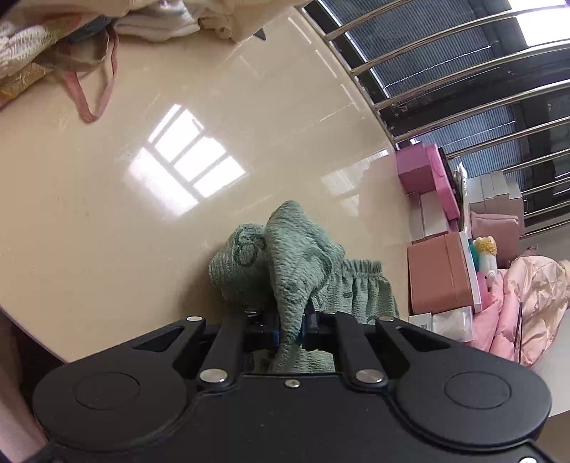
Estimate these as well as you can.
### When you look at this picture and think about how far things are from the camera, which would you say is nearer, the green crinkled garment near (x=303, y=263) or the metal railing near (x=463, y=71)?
The green crinkled garment

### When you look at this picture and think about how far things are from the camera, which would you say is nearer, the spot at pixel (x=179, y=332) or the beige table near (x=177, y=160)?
The spot at pixel (x=179, y=332)

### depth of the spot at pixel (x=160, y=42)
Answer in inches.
6.5 in

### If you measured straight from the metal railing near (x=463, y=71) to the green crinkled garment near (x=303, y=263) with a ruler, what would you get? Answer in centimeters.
77.2 cm

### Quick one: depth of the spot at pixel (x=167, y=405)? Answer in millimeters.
46 mm

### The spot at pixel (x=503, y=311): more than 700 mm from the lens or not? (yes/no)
No

